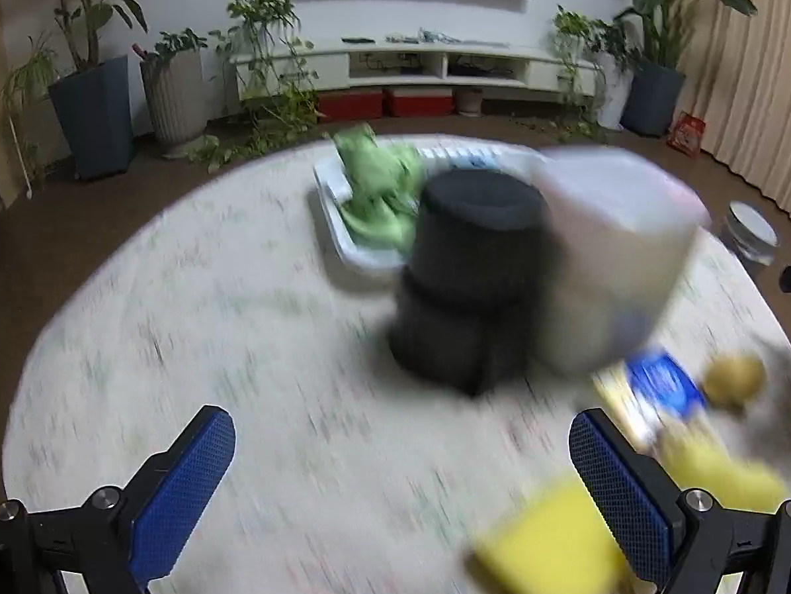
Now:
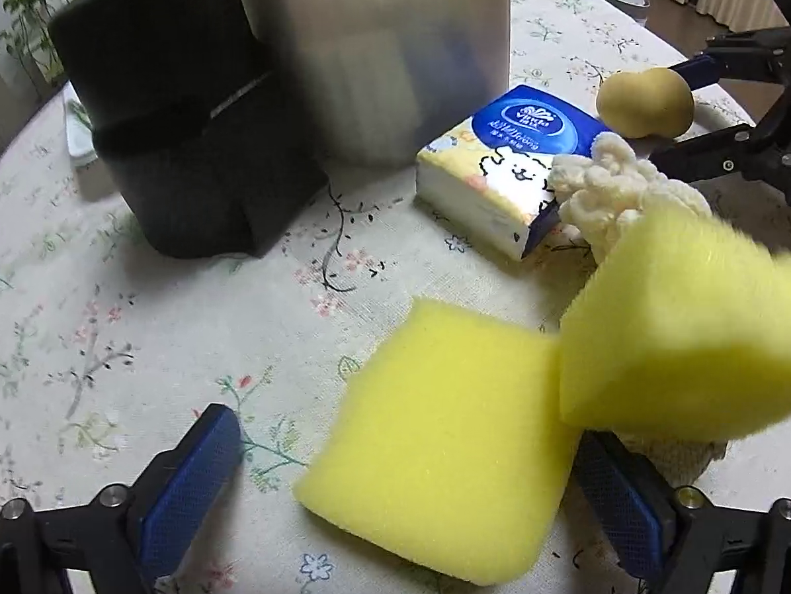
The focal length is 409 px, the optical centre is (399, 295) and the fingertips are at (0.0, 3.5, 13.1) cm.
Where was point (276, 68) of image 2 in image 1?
[535, 294]
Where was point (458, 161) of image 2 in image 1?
[611, 392]
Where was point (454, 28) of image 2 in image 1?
[643, 308]
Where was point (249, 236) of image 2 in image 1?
[474, 387]
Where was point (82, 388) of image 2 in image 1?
[317, 435]
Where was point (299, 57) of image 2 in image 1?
[550, 293]
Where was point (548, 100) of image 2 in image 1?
[675, 369]
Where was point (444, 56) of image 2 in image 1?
[630, 324]
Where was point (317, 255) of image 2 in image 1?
[511, 417]
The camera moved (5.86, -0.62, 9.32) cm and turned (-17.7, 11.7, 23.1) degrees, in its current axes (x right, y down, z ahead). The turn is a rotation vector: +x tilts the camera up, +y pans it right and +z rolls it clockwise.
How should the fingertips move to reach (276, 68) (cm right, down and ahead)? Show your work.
Same point in image 1: (535, 294)
Lens distortion: too large to triangulate
Estimated depth ≈ 12.7 cm
Right of the camera ≈ -4.5 cm
Down from the camera ≈ -8.2 cm
From the fingertips = (right, down, depth) - fingertips = (-4.5, -8.2, 12.7) - (0.0, 3.5, 13.1) = (-4.5, -11.7, -0.4) cm
Between the fingers? no
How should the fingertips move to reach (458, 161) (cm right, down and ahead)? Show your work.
Same point in image 1: (611, 392)
Lens distortion: too large to triangulate
Estimated depth ≈ 13.8 cm
Right of the camera ≈ 2.1 cm
Down from the camera ≈ -4.7 cm
From the fingertips = (right, down, depth) - fingertips = (2.1, -4.7, 13.8) - (0.0, 3.5, 13.1) = (2.1, -8.2, 0.7) cm
Between the fingers? no
